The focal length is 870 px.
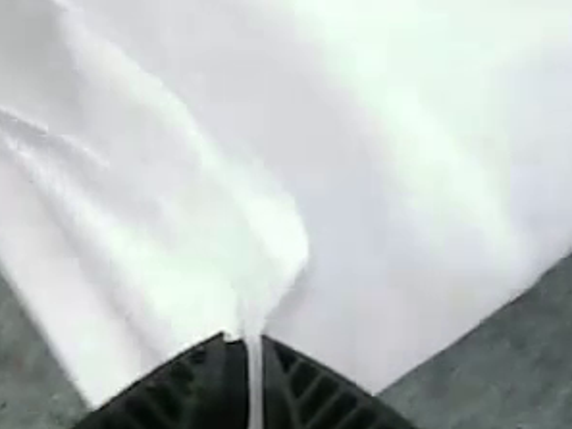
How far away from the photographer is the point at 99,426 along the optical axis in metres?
0.108

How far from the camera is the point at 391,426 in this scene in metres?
0.110

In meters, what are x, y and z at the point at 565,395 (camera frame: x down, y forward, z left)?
(0.045, 0.214, -0.069)

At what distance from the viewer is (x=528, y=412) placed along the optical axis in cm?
21.4

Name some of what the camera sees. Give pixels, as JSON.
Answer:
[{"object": "white shirt", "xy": [345, 49]}]

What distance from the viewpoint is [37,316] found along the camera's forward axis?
0.182 metres

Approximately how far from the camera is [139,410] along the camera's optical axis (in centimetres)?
11.4

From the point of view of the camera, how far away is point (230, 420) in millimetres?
126

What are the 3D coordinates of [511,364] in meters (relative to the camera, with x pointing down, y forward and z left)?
(0.037, 0.210, -0.055)

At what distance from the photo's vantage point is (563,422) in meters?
0.215

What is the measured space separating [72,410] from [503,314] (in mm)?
104

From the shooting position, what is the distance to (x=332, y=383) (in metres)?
0.121
